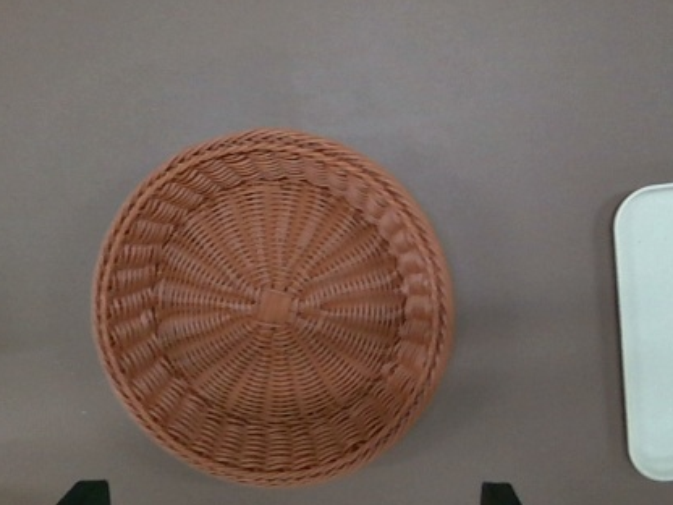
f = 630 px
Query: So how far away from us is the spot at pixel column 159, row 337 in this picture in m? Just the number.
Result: 0.556
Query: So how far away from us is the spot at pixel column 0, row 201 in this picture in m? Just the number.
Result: 0.566
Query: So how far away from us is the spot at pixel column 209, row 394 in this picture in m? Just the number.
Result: 0.560
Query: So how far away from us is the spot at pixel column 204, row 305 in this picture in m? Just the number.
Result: 0.555
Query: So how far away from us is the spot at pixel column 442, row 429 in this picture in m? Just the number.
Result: 0.565
